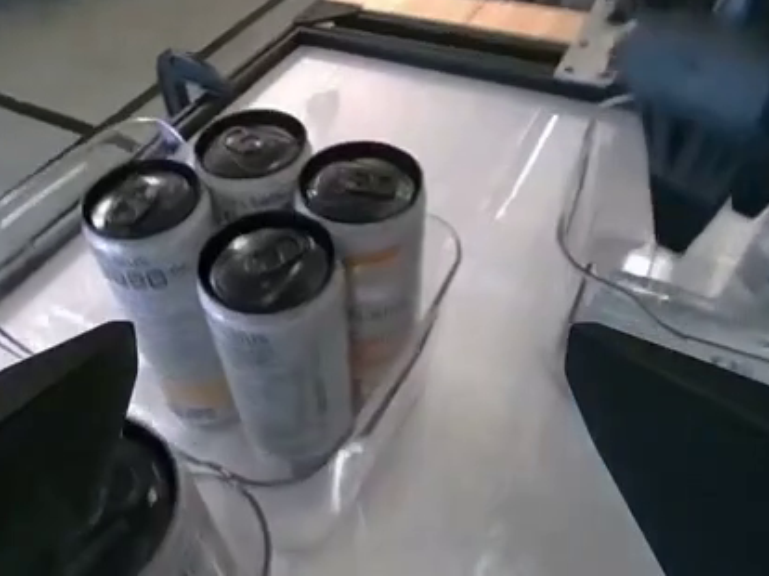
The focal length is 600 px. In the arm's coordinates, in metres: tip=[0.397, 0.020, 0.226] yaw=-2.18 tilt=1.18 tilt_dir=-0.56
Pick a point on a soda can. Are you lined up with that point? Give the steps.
Soda can: pixel (361, 194)
Going straight down, the gripper lands: below the image
Gap right in the image ≈ 0.005 m
Gap up in the image ≈ 0.139 m
Image right, in the arm's axes = (cos(yaw), sin(yaw)) = (cos(-2.18), sin(-2.18)) = (-0.572, -0.820)
Image up, in the arm's axes = (-sin(yaw), cos(yaw)) = (0.820, -0.572)
Move = gap right × image right + gap up × image up = 0.005 × (-0.572, -0.820) + 0.139 × (0.820, -0.572) = (0.111, -0.084) m
Goal = tip + move = (0.397, 0.020) + (0.111, -0.084) = (0.508, -0.064) m
Distance to move = √(0.111² + (-0.084)²) = 0.139 m
Lined up (within 0.02 m)? 0.139 ≥ 0.02, so no
